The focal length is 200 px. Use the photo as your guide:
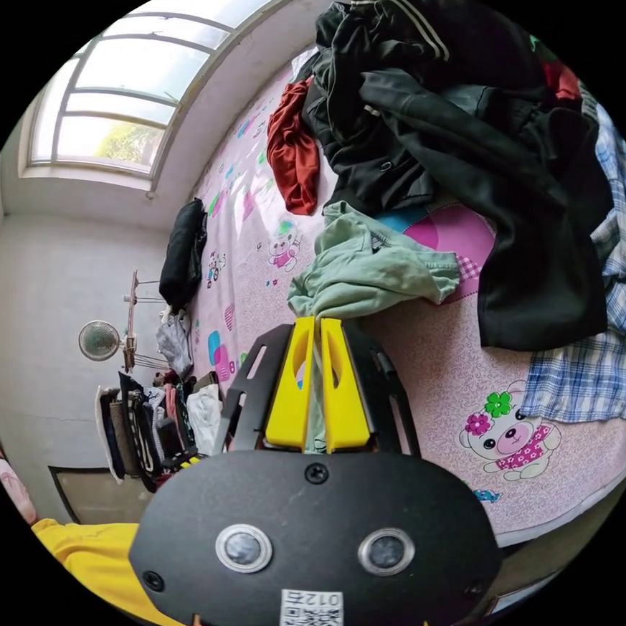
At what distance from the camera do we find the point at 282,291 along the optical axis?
1.851 ft

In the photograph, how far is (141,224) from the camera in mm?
2057

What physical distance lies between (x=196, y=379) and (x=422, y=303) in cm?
127.9

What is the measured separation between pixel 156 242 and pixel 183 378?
2.13m

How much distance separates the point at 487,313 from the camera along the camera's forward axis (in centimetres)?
23.1

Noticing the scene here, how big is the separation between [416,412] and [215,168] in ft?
6.86

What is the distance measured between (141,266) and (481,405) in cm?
315.3

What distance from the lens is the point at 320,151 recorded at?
1.633ft

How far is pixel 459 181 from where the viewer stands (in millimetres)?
205

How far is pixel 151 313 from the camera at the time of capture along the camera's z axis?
68.43 inches

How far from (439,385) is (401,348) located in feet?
0.30

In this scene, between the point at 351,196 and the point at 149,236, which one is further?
the point at 149,236

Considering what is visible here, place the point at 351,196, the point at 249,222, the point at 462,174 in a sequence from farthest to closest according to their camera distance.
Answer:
the point at 249,222, the point at 351,196, the point at 462,174

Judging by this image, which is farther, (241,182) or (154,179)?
(154,179)

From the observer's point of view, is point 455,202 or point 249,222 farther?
point 249,222

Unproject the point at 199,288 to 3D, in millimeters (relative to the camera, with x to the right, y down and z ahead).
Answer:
(-717, -157, 1146)

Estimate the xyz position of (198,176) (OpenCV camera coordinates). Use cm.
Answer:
(-134.7, -163.2, 182.8)

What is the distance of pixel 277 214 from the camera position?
62.3 centimetres

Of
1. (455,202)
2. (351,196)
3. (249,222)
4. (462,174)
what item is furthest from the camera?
(249,222)

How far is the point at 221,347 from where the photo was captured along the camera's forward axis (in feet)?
2.73

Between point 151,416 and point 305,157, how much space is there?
4.489 ft

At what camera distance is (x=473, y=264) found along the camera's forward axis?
10.14 inches

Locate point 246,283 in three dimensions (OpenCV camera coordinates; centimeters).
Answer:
(-24.6, -10.9, 70.9)
